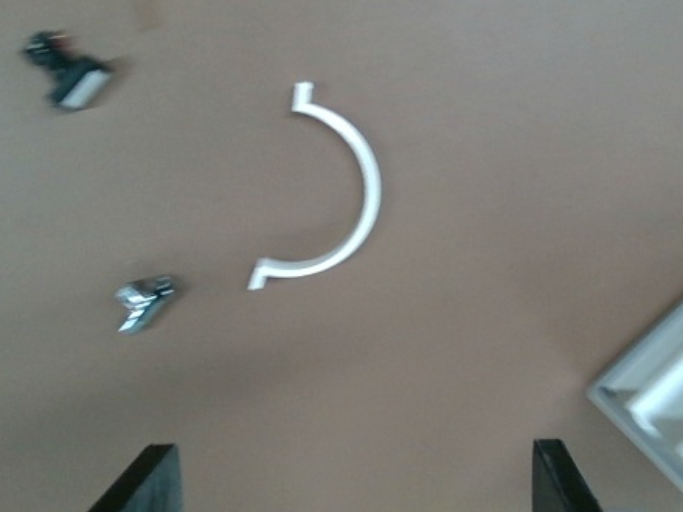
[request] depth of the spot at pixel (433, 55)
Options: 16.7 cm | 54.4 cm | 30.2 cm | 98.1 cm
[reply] 54.4 cm
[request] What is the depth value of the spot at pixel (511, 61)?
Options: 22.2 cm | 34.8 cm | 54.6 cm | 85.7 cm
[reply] 54.6 cm
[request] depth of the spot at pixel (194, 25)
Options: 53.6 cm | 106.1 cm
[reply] 53.6 cm
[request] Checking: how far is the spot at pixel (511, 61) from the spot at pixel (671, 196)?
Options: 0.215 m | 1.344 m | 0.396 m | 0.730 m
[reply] 0.215 m
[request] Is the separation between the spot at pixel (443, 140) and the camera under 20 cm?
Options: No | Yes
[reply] No
